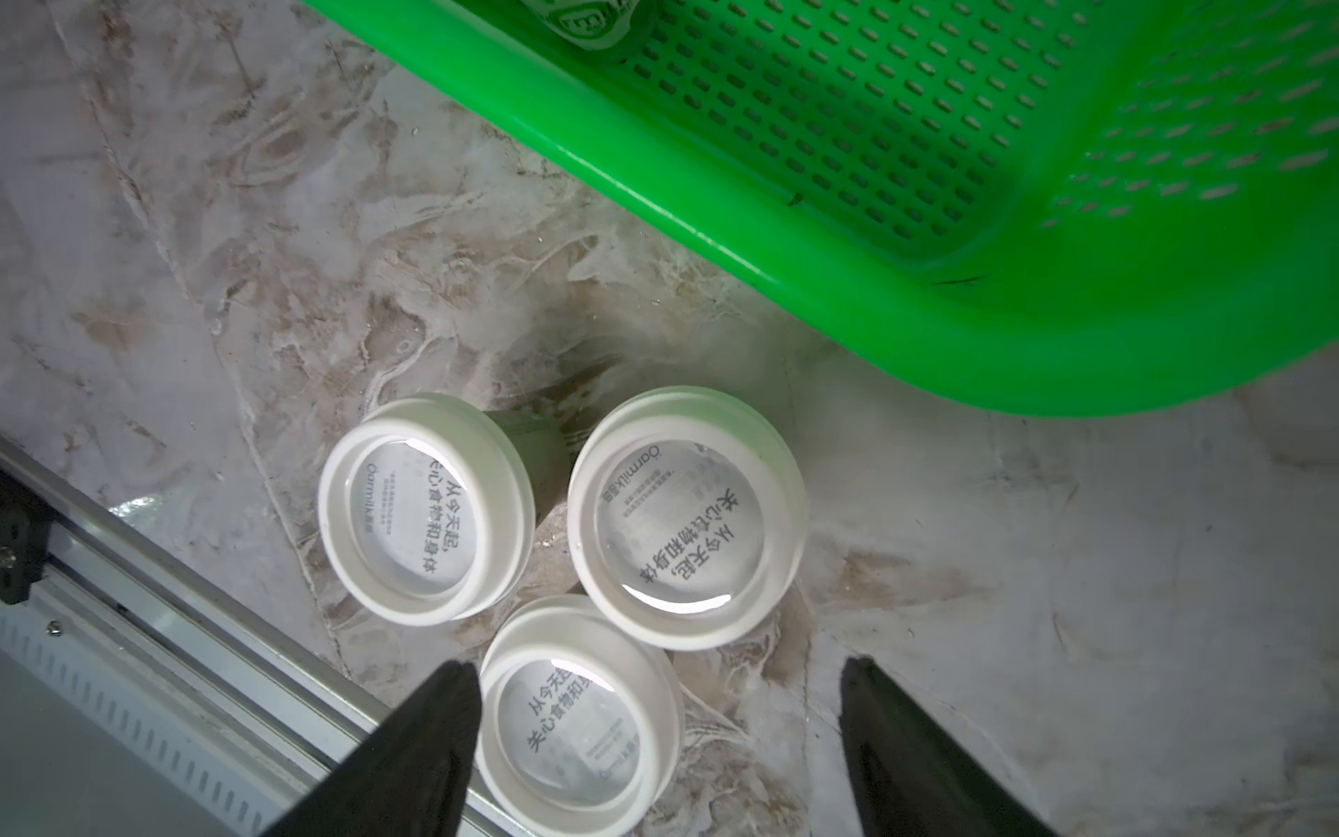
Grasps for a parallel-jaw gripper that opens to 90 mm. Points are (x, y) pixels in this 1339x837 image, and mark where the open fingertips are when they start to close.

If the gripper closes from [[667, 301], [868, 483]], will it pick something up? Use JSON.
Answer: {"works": false, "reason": "slips"}

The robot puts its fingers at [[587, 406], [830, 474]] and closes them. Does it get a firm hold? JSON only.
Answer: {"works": true}

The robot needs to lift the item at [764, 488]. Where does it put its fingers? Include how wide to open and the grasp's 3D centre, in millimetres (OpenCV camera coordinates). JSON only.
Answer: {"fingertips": [[577, 431], [819, 557]], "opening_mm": 90, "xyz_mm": [12, 24, 159]}

